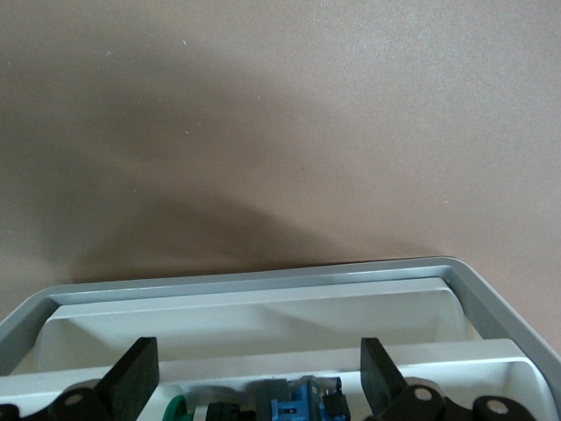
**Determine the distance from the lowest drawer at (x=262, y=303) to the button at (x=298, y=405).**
The vector from the lowest drawer at (x=262, y=303) to the button at (x=298, y=405) has a length of 7.5 centimetres.

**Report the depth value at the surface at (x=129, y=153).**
From where the picture was taken, the surface at (x=129, y=153) is about 19.4 centimetres away.

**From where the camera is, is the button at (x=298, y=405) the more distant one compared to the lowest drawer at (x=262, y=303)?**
no

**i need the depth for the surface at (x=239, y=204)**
In this image, the depth of the surface at (x=239, y=204) is roughly 20.9 centimetres.

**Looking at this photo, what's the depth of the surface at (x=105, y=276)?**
The z-distance from the camera to the surface at (x=105, y=276) is 23.2 centimetres.

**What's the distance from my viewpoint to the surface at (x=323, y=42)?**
Relative to the camera, the surface at (x=323, y=42) sits at a depth of 17.0 centimetres.

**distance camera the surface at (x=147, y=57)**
The range from the camera to the surface at (x=147, y=57) is 17.3 centimetres.

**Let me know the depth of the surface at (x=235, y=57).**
In this image, the depth of the surface at (x=235, y=57) is roughly 17.3 centimetres.

